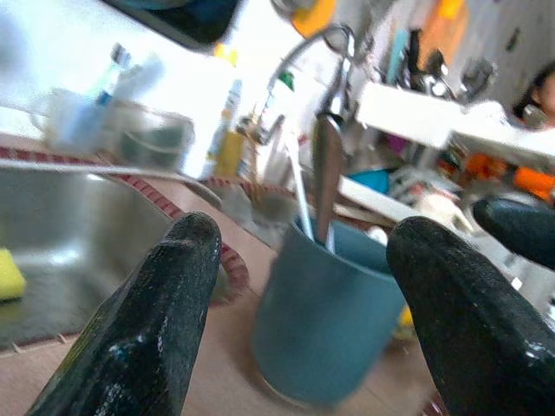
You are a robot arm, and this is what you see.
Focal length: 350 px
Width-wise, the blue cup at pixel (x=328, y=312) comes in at 7.9 cm.
